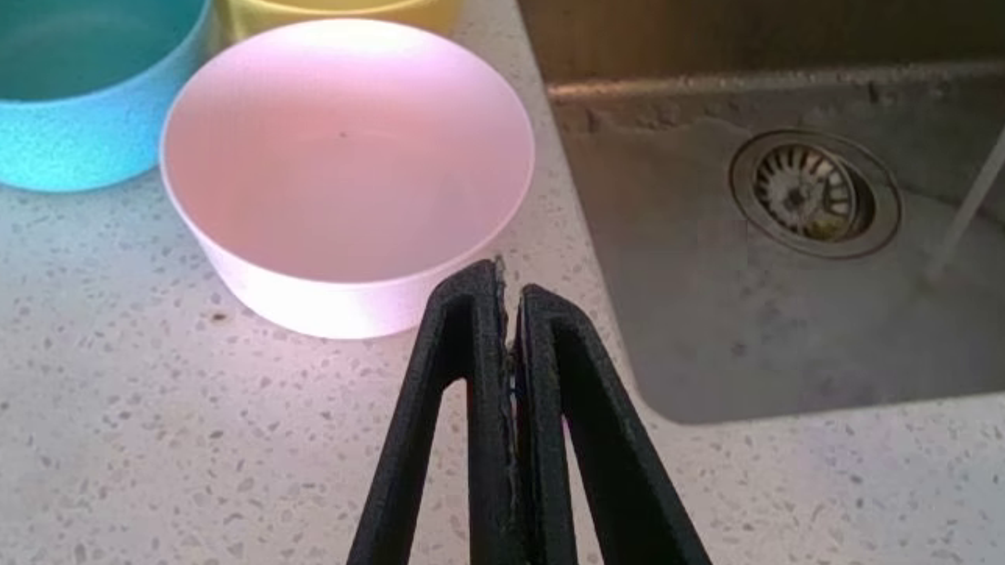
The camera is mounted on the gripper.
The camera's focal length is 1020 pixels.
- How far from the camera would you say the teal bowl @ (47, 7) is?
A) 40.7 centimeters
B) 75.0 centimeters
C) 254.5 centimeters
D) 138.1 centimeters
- A
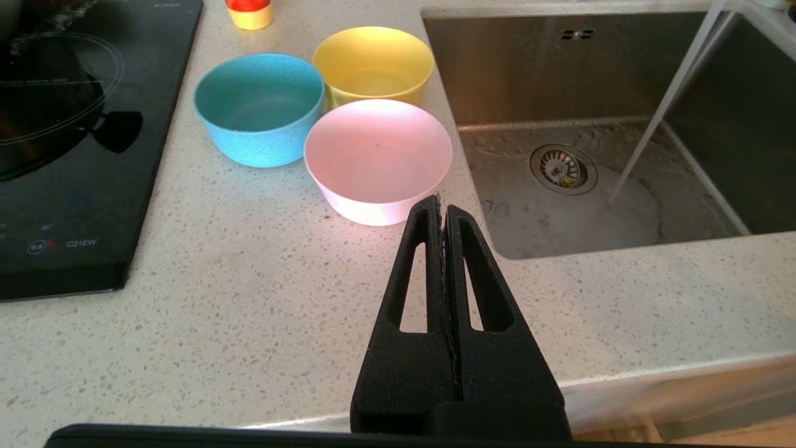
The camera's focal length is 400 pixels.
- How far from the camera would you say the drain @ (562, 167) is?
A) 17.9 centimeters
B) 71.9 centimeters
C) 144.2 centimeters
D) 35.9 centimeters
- B
